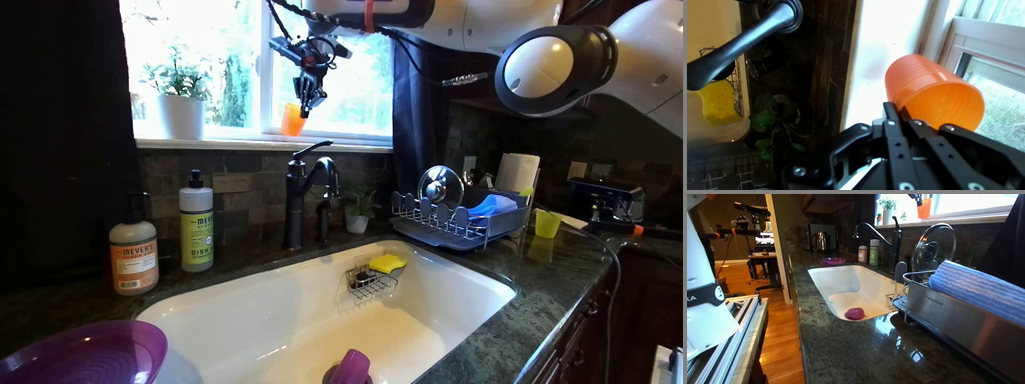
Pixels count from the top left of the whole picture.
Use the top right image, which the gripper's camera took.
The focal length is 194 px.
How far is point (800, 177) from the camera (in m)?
0.081
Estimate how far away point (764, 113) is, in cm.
36.4
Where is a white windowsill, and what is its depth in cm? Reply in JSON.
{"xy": [869, 79], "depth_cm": 23.9}
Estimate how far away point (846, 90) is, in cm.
24.3
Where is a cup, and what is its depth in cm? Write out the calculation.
Location: (911, 72)
Edges: (887, 71), (981, 120)
Size in pixels = √((981 - 887)² + (120 - 71)²) = 106 px
Physical size ≈ 9.7 cm
Distance from the camera = focal length × physical size / size in pixels = 194 × 9.7 / 106 = 17.8 cm
